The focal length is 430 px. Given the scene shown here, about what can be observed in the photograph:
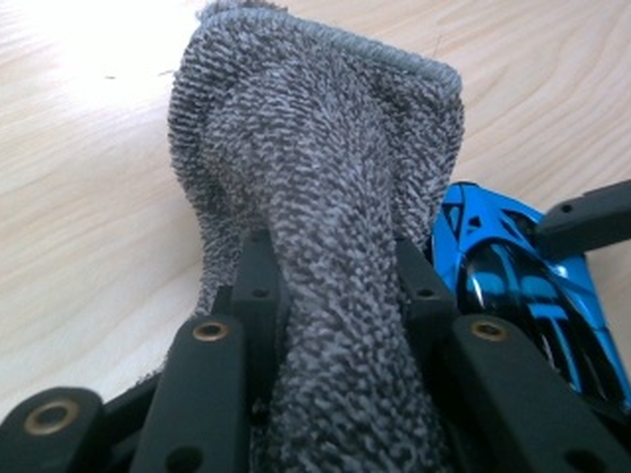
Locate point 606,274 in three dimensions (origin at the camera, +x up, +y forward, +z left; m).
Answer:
(-0.016, 0.192, -0.124)

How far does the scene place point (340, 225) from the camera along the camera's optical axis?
0.076m

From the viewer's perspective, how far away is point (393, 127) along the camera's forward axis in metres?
0.099

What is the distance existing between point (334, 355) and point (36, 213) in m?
0.133

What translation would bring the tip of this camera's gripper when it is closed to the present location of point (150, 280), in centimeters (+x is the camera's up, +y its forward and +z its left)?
(-0.8, 3.0, 5.8)

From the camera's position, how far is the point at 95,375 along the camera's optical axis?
12.6 centimetres

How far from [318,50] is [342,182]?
3.5cm

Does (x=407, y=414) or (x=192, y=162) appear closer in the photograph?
(x=407, y=414)

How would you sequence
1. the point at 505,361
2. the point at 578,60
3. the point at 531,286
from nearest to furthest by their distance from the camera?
the point at 505,361, the point at 531,286, the point at 578,60

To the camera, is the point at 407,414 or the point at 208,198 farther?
the point at 208,198

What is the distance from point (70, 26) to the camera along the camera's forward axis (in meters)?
0.195

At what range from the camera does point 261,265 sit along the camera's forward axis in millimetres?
81

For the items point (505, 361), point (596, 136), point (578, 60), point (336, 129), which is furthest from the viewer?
point (578, 60)

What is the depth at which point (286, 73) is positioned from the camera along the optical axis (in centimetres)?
9.0

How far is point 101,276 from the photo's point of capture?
0.463ft

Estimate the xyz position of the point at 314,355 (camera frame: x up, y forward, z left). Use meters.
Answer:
(-0.019, 0.067, 0.000)

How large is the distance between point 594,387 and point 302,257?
86 mm

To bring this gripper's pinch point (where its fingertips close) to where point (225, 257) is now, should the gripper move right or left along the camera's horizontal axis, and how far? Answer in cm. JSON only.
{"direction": "left", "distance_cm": 2.4}

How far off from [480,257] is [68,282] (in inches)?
5.52

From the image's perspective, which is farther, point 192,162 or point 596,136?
point 596,136

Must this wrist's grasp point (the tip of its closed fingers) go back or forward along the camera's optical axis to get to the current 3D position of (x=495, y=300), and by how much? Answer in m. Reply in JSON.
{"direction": "forward", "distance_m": 0.027}

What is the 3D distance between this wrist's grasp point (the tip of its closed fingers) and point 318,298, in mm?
43

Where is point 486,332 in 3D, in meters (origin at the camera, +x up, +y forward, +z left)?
(-0.016, 0.072, -0.028)

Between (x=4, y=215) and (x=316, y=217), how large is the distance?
12.9cm

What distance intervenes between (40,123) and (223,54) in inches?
4.65

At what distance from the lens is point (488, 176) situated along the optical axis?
0.207 meters

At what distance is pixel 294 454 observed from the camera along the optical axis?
62 mm
